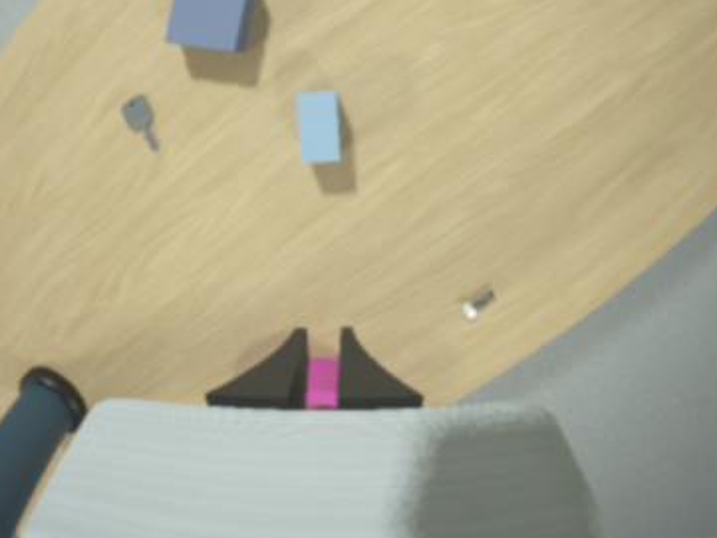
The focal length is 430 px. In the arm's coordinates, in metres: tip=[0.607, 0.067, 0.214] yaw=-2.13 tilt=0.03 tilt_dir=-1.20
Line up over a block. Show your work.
Block: at (318, 126)
Going straight down, the gripper lands at: (333, 194)
Error right in the picture ≈ -0.007 m
Error up in the picture ≈ 0.056 m
Picture right, in the arm's axes = (cos(yaw), sin(yaw)) = (cos(-2.13), sin(-2.13)) = (-0.531, -0.848)
Picture up, in the arm's axes = (-sin(yaw), cos(yaw)) = (0.848, -0.531)
Move = error right × picture right + error up × picture up = -0.007 × (-0.531, -0.848) + 0.056 × (0.848, -0.531) = (0.051, -0.024) m
Target = tip + move = (0.607, 0.067) + (0.051, -0.024) = (0.658, 0.043) m
Distance to move = √(0.051² + (-0.024)²) = 0.056 m
Already lined up (within 0.02 m)? 0.056 ≥ 0.02, so no
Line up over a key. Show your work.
Key: at (140, 118)
Going straight down, the gripper lands at: (333, 194)
Error right in the picture ≈ -0.148 m
Error up in the picture ≈ 0.067 m
Picture right, in the arm's axes = (cos(yaw), sin(yaw)) = (cos(-2.13), sin(-2.13)) = (-0.531, -0.848)
Picture up, in the arm's axes = (-sin(yaw), cos(yaw)) = (0.848, -0.531)
Move = error right × picture right + error up × picture up = -0.148 × (-0.531, -0.848) + 0.067 × (0.848, -0.531) = (0.135, 0.090) m
Target = tip + move = (0.607, 0.067) + (0.135, 0.090) = (0.742, 0.157) m
Distance to move = √(0.135² + 0.090²) = 0.162 m
Already lined up (within 0.02 m)? 0.162 ≥ 0.02, so no
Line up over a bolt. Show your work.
Bolt: at (477, 304)
Going straight down, the gripper lands at: (333, 194)
Error right in the picture ≈ 0.121 m
Error up in the picture ≈ -0.097 m
Picture right, in the arm's axes = (cos(yaw), sin(yaw)) = (cos(-2.13), sin(-2.13)) = (-0.531, -0.848)
Picture up, in the arm's axes = (-sin(yaw), cos(yaw)) = (0.848, -0.531)
Move = error right × picture right + error up × picture up = 0.121 × (-0.531, -0.848) + (-0.097) × (0.848, -0.531) = (-0.147, -0.051) m
Target = tip + move = (0.607, 0.067) + (-0.147, -0.051) = (0.460, 0.016) m
Distance to move = √((-0.147)² + (-0.051)²) = 0.156 m
Already lined up (within 0.02 m)? 0.156 ≥ 0.02, so no
